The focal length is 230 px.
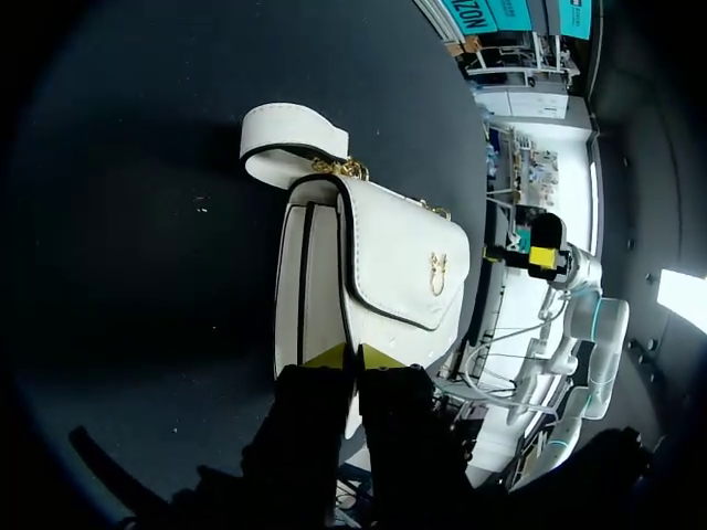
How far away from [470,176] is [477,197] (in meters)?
0.096

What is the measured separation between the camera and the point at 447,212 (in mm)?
322

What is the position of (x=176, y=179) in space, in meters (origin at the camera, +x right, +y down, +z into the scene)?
(-0.077, -0.036, 0.075)

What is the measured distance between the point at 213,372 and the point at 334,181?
117 mm

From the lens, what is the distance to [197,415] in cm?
9.0

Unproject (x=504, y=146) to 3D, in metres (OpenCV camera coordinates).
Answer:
(3.045, -2.357, 3.553)

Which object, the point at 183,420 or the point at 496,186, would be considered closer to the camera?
the point at 183,420

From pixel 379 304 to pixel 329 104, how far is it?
13.1 cm

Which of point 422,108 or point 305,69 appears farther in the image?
point 422,108

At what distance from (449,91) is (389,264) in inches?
15.42

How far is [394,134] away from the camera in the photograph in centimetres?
19.3

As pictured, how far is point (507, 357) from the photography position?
3660mm

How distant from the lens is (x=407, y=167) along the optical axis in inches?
8.54

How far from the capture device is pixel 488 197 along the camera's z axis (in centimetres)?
399.1

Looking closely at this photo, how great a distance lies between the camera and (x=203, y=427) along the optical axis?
0.092 meters

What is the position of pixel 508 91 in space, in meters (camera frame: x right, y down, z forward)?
(2.416, -2.674, 2.257)

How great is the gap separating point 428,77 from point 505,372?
5243mm

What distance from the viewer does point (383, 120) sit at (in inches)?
7.00

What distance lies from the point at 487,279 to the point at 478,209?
0.568 metres

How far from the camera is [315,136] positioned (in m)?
0.103

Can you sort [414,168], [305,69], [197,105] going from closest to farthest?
[197,105] → [305,69] → [414,168]

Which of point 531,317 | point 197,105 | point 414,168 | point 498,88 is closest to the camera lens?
point 197,105

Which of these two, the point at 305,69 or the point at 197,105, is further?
the point at 305,69
